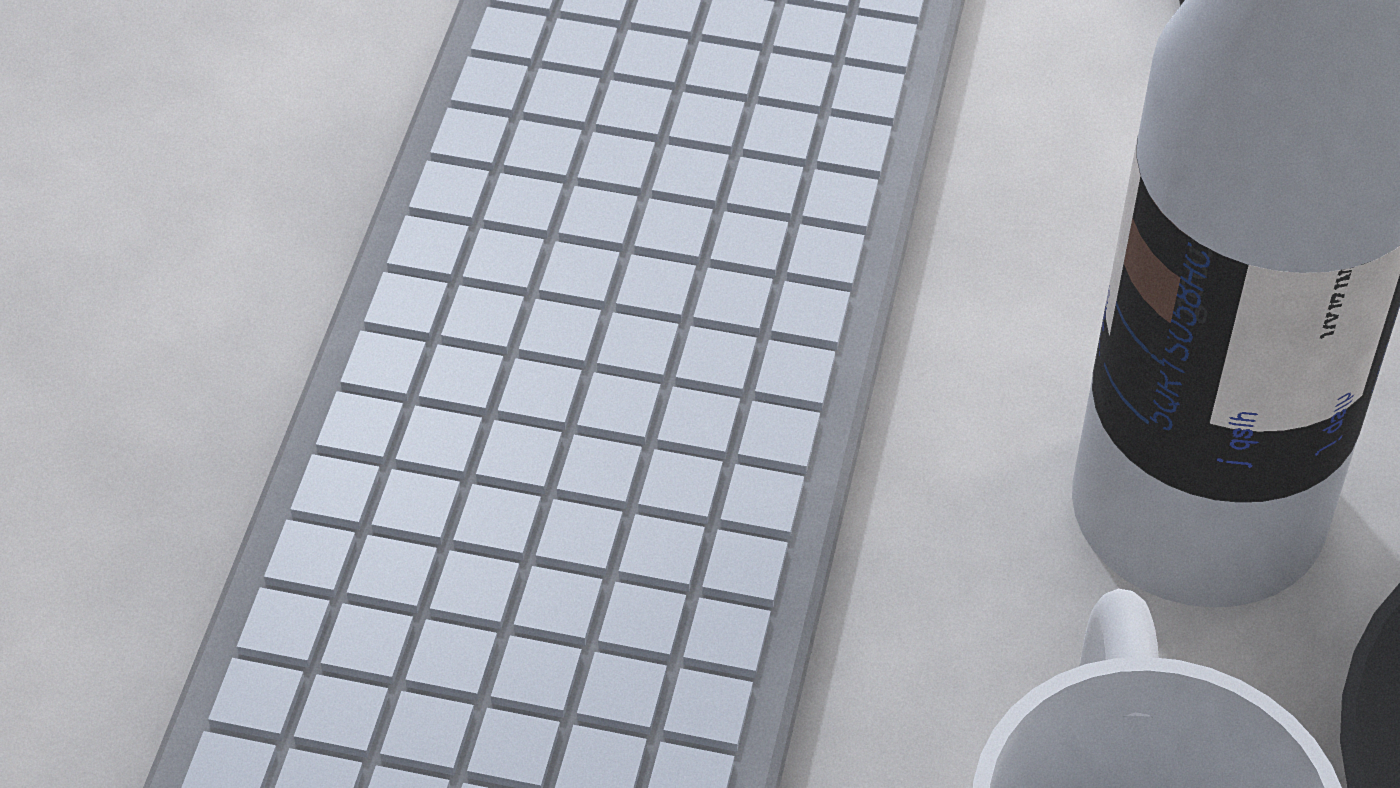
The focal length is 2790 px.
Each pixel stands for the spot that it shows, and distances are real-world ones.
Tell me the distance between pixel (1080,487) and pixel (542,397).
That's roughly 12.6 cm.
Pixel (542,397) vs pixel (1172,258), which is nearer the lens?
It's pixel (1172,258).
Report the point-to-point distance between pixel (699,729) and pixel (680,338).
It's about 11.1 cm.
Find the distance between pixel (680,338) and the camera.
About 66.4 cm.
